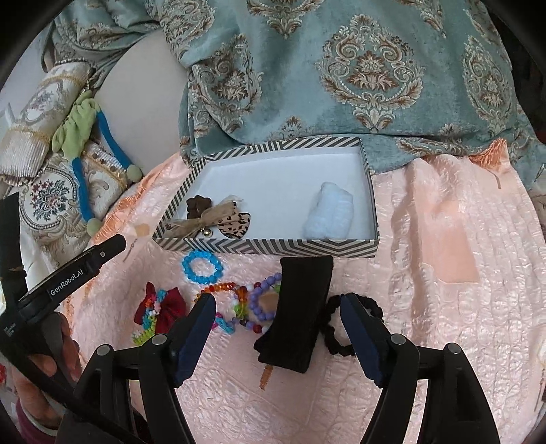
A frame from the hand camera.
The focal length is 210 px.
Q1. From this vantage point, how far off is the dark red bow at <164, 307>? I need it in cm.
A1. Approximately 22cm.

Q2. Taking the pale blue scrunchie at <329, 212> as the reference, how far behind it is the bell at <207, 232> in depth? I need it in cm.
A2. Approximately 8cm.

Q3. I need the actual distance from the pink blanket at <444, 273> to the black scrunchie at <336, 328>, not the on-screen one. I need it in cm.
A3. Approximately 14cm.

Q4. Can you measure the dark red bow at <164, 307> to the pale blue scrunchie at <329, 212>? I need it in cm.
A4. Approximately 23cm.

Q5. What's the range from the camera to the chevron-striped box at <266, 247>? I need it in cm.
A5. Approximately 25cm.

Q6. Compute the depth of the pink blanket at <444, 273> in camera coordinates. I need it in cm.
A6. Approximately 18cm.

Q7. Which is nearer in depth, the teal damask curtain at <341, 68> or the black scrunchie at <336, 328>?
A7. The black scrunchie.

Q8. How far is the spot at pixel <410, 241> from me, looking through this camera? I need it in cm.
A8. Approximately 21cm.

